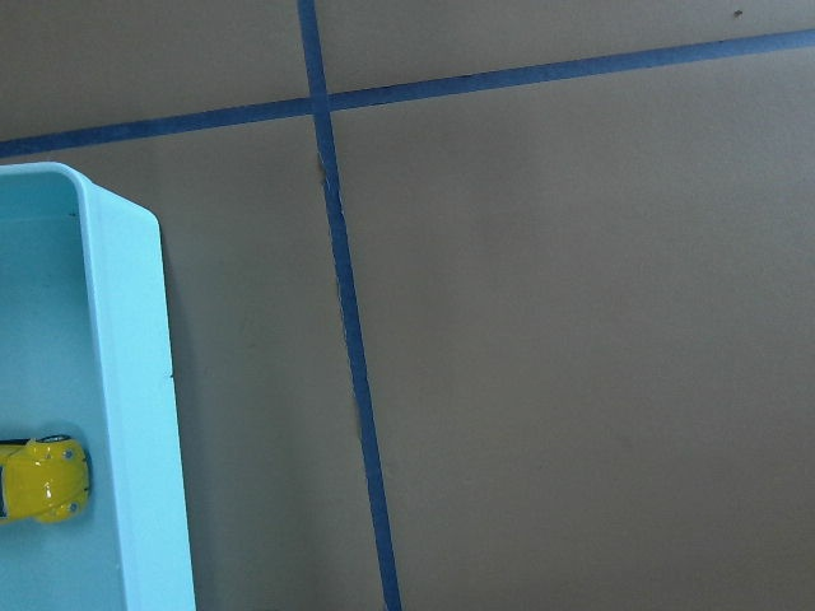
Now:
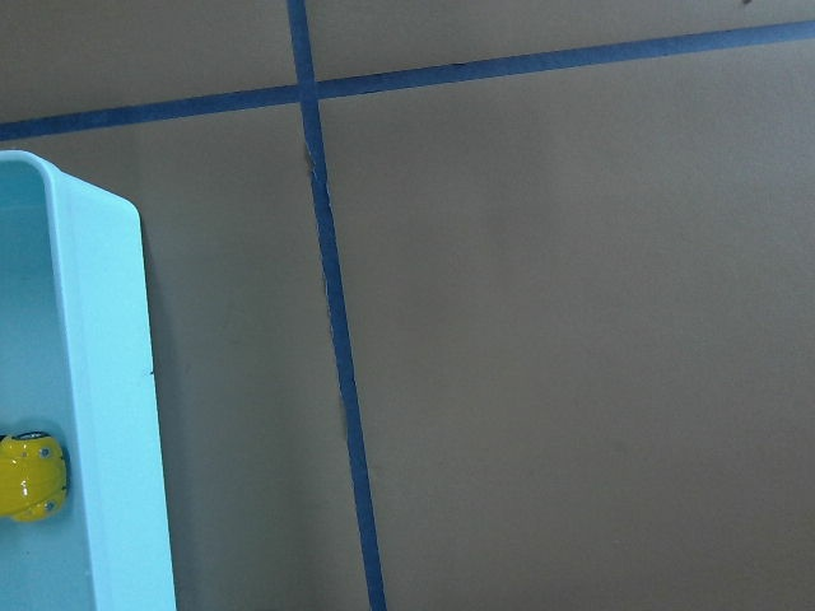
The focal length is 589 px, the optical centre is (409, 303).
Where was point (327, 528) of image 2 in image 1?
[343, 526]
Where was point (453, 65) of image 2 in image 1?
[459, 77]
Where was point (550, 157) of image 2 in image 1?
[553, 163]
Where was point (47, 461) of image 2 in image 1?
[71, 463]
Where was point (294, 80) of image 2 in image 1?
[307, 93]
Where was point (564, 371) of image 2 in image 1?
[570, 369]
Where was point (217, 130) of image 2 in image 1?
[233, 141]
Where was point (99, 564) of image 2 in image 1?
[128, 558]
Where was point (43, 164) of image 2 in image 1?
[77, 175]
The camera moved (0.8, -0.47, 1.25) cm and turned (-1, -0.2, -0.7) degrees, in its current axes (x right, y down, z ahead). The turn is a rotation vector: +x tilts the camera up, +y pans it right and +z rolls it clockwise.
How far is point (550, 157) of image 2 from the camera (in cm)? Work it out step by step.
Same point in image 1: (553, 163)
Lens distortion: small
Without the rotation = (553, 163) rotated by (1, 0.2, 0.7) degrees = (558, 154)
Shift in x = 558 - 550 = 8 px, too small to triangulate
Estimated depth ≈ 34.9 cm
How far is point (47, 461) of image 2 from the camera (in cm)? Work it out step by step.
Same point in image 1: (71, 463)
Lens distortion: small
Without the rotation = (71, 463) rotated by (1, 0.2, 0.7) degrees = (73, 448)
Shift in x = 73 - 47 = 26 px
Pixels from centre = 73 - 409 = -336 px
Depth = (focal length * move right - pixels from centre * move ahead) / shift = (589 * 0.8 - (-336) * 1.25) / 26 = (471.2 - (-420)) / 26 = 891.2 / 26 = 34.3 cm
